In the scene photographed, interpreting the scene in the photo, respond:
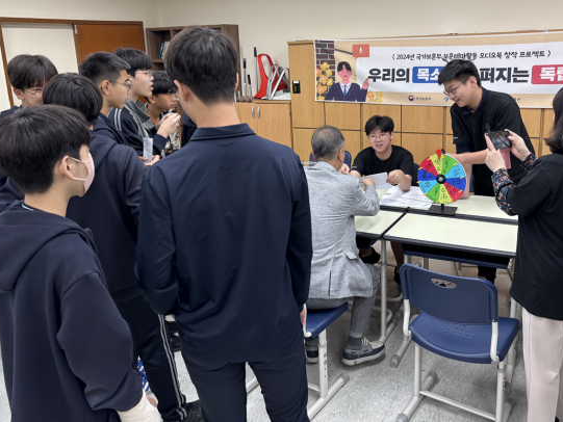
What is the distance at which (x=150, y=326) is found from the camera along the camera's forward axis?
6.19ft

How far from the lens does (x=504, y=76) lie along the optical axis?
14.5 ft

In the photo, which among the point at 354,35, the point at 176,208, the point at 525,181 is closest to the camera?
the point at 176,208

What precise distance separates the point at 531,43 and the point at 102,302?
439 centimetres

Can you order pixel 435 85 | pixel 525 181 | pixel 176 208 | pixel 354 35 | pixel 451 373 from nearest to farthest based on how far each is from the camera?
pixel 176 208, pixel 525 181, pixel 451 373, pixel 435 85, pixel 354 35

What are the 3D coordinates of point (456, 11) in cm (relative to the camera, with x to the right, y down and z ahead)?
(180, -205, 493)

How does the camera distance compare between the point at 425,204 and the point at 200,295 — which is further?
the point at 425,204

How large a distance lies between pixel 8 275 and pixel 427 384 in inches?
79.2

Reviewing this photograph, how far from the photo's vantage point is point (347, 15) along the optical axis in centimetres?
555

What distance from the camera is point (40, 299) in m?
1.06

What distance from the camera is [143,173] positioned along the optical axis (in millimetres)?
1759

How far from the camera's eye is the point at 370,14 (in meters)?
5.42

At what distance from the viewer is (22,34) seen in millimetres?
5515

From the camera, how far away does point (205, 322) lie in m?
1.29

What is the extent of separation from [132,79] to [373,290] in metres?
1.70

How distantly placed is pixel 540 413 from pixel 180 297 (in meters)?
1.45

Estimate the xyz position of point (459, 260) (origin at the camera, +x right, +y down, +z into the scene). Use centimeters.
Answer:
(90, 25, 242)

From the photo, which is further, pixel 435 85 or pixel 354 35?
pixel 354 35

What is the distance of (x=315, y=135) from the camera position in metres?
2.37

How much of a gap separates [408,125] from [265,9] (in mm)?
2483

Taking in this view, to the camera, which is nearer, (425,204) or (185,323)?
(185,323)

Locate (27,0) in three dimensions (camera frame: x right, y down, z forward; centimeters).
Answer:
(-279, -231, 544)

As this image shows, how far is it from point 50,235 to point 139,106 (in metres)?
1.92
